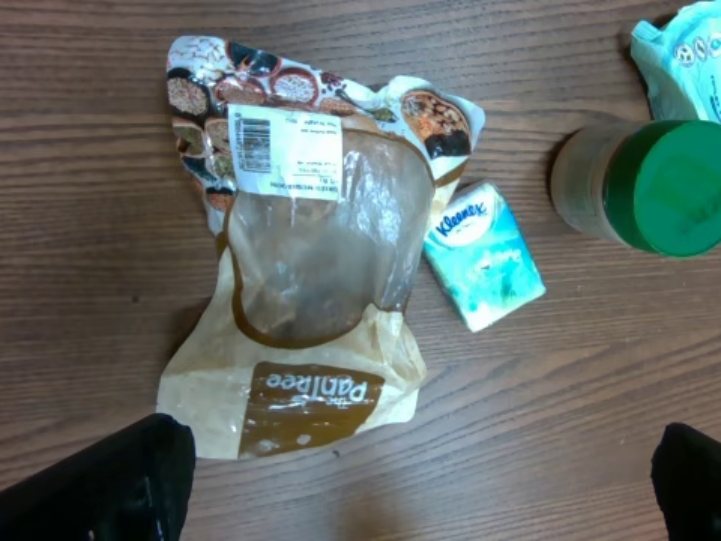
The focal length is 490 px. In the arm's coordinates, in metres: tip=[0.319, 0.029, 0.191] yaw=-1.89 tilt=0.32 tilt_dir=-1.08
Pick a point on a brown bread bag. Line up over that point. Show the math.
Brown bread bag: pixel (313, 271)
Going straight down, the gripper lands at: (348, 267)
Offset right in the picture ~ -0.017 m
Offset up in the picture ~ -0.002 m
Picture right, in the arm's axes = (cos(yaw), sin(yaw)) = (cos(-1.89), sin(-1.89)) = (-0.314, -0.949)
Picture up, in the arm's axes = (-sin(yaw), cos(yaw)) = (0.949, -0.314)
Move = offset right * picture right + offset up * picture up = -0.017 * (-0.314, -0.949) + (-0.002) * (0.949, -0.314) = (0.003, 0.017) m
Goal = tip + move = (0.319, 0.029) + (0.003, 0.017) = (0.322, 0.046) m
Distance to move = sqrt(0.003**2 + 0.017**2) = 0.017 m
Lined up before the move (within 0.02 m)? 0.017 < 0.02, so yes
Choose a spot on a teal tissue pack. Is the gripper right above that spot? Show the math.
Teal tissue pack: pixel (485, 274)
Going straight down, the gripper lands at: (348, 267)
Offset right in the picture ~ 0.079 m
Offset up in the picture ~ -0.009 m
Picture right, in the arm's axes = (cos(yaw), sin(yaw)) = (cos(-1.89), sin(-1.89)) = (-0.314, -0.949)
Picture up, in the arm's axes = (-sin(yaw), cos(yaw)) = (0.949, -0.314)
Move = offset right * picture right + offset up * picture up = 0.079 * (-0.314, -0.949) + (-0.009) * (0.949, -0.314) = (-0.033, -0.072) m
Goal = tip + move = (0.319, 0.029) + (-0.033, -0.072) = (0.286, -0.043) m
Distance to move = sqrt((-0.033)**2 + (-0.072)**2) = 0.079 m
Lined up (within 0.02 m)? 0.079 >= 0.02, so no
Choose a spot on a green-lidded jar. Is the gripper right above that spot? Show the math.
Green-lidded jar: pixel (664, 190)
Going straight down, the gripper lands at: (348, 267)
Offset right in the picture ~ 0.146 m
Offset up in the picture ~ 0.042 m
Picture right, in the arm's axes = (cos(yaw), sin(yaw)) = (cos(-1.89), sin(-1.89)) = (-0.314, -0.949)
Picture up, in the arm's axes = (-sin(yaw), cos(yaw)) = (0.949, -0.314)
Move = offset right * picture right + offset up * picture up = 0.146 * (-0.314, -0.949) + 0.042 * (0.949, -0.314) = (-0.006, -0.152) m
Goal = tip + move = (0.319, 0.029) + (-0.006, -0.152) = (0.313, -0.123) m
Distance to move = sqrt((-0.006)**2 + (-0.152)**2) = 0.152 m
Lined up (within 0.02 m)? 0.152 >= 0.02, so no
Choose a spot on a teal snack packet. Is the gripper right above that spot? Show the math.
Teal snack packet: pixel (703, 68)
Going straight down, the gripper lands at: (348, 267)
Offset right in the picture ~ 0.208 m
Offset up in the picture ~ 0.109 m
Picture right, in the arm's axes = (cos(yaw), sin(yaw)) = (cos(-1.89), sin(-1.89)) = (-0.314, -0.949)
Picture up, in the arm's axes = (-sin(yaw), cos(yaw)) = (0.949, -0.314)
Move = offset right * picture right + offset up * picture up = 0.208 * (-0.314, -0.949) + 0.109 * (0.949, -0.314) = (0.038, -0.232) m
Goal = tip + move = (0.319, 0.029) + (0.038, -0.232) = (0.357, -0.203) m
Distance to move = sqrt(0.038**2 + (-0.232)**2) = 0.235 m
Lined up (within 0.02 m)? 0.235 >= 0.02, so no
